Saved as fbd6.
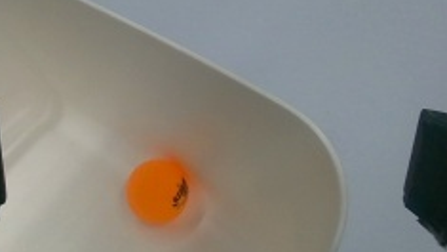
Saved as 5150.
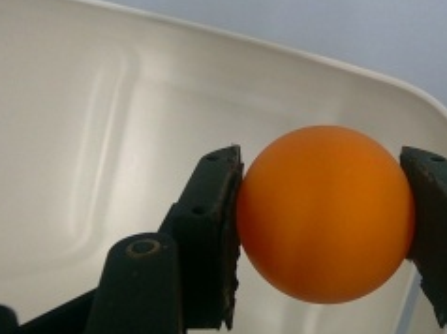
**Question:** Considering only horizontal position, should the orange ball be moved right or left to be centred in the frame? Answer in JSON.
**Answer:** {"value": "left"}

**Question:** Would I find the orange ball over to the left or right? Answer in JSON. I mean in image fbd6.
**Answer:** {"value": "left"}

